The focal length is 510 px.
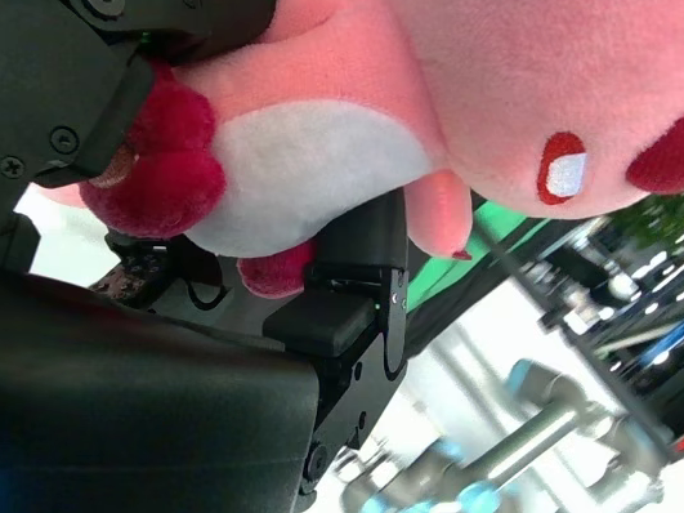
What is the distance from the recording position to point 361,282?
0.399 feet

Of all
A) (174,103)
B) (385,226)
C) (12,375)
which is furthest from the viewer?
(385,226)

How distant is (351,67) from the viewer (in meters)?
0.090

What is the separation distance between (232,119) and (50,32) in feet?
0.110

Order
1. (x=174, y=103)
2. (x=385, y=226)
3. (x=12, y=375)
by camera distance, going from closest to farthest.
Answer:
1. (x=12, y=375)
2. (x=174, y=103)
3. (x=385, y=226)

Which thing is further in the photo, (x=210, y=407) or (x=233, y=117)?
(x=233, y=117)

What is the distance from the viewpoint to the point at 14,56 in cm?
6.2

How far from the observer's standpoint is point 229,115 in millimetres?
93

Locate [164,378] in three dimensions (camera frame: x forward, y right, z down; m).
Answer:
(0.063, -0.022, 0.015)

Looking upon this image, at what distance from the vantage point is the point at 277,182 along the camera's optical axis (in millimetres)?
98

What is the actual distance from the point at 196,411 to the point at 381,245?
65mm

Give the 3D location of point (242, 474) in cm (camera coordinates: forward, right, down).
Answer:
(7.5, -1.5, 3.2)

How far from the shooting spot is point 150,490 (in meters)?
0.063

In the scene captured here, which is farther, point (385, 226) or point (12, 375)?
point (385, 226)

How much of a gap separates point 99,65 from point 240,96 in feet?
0.089

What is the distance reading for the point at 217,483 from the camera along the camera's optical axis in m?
0.071

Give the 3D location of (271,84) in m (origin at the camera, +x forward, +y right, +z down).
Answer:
(0.092, -0.013, -0.031)

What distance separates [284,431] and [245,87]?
6.1 cm

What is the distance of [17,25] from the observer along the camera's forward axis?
0.062 meters

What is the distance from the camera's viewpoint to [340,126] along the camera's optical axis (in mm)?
92

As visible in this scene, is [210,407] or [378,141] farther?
[378,141]
